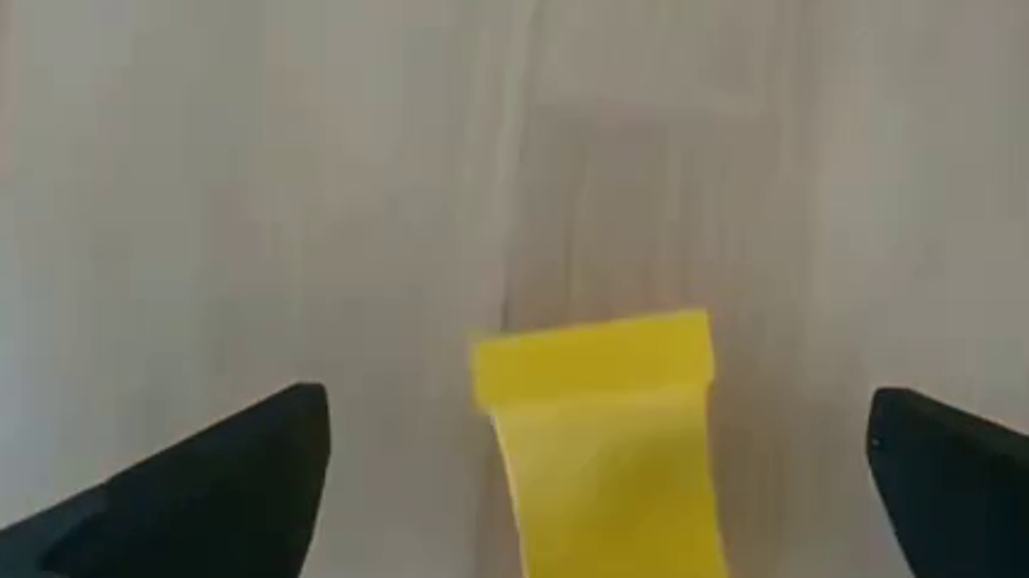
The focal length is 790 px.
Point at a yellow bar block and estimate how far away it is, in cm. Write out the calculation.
Pixel: (620, 516)
Edges: (523, 557), (720, 527)
Span in pixels = √((720 − 523)² + (557 − 527)²) = 199 px
True span ≈ 2.9 cm
Distance = focal length × true span / span in pixels = 790 × 2.9 / 199 = 11.5 cm
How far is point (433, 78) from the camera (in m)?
0.136
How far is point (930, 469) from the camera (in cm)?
9.3
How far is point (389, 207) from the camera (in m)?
0.135
